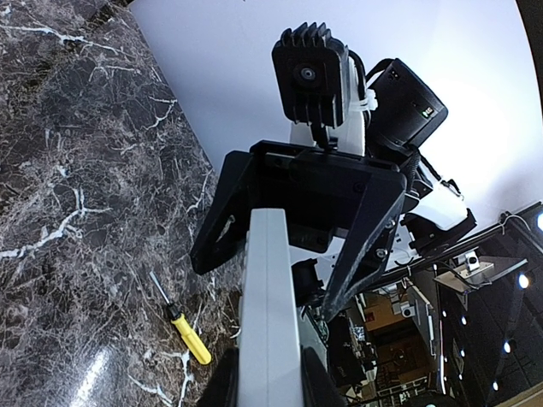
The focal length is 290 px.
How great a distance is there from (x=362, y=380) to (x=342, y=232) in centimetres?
412.4

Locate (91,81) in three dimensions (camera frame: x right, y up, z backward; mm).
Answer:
(-251, 171, -332)

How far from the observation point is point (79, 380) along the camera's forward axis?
7.15 inches

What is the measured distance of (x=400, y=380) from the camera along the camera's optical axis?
12.969 ft

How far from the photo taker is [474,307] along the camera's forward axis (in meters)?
4.099

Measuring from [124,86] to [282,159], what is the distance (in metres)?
0.369

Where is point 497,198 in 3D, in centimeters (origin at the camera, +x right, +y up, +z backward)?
(68.3, 1.5, -70.7)

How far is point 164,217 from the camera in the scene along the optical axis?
41.0 centimetres

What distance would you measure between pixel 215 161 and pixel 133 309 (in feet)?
1.586

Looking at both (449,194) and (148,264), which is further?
(449,194)

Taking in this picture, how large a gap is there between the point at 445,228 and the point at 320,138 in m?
0.366

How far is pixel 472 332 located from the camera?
13.381 feet

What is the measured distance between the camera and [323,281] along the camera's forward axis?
21.66 inches

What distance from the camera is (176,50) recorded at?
1.975 ft

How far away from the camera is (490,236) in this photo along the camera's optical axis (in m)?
0.743

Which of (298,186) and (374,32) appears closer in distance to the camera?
(298,186)

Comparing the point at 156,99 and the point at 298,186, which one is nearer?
the point at 298,186

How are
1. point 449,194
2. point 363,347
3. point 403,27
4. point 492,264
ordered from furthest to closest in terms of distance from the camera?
1. point 363,347
2. point 492,264
3. point 403,27
4. point 449,194

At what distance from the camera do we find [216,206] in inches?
6.27

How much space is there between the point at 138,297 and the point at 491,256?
0.983m

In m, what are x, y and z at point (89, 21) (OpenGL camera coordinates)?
(-0.297, 0.300, -0.352)

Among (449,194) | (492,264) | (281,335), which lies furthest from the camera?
(492,264)

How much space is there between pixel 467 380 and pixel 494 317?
1435 millimetres
